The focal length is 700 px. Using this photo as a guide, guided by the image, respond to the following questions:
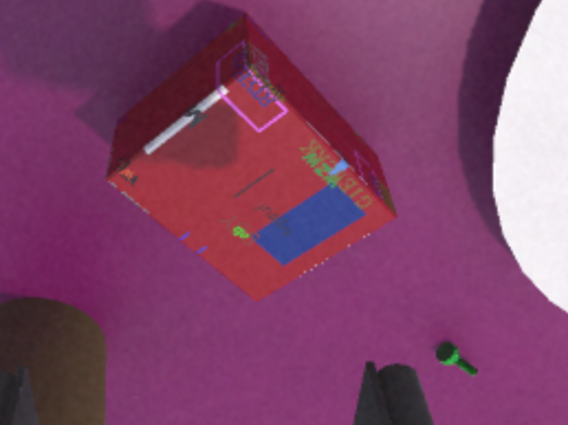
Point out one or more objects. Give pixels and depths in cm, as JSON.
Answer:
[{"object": "box", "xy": [249, 164], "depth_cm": 20.6}, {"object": "bolt", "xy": [454, 355], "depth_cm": 31.1}]

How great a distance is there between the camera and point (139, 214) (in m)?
0.259

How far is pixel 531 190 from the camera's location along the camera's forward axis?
24.4 cm

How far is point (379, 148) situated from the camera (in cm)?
24.9

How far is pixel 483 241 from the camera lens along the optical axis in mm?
281

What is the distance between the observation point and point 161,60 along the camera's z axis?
0.220m

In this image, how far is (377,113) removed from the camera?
9.44 inches
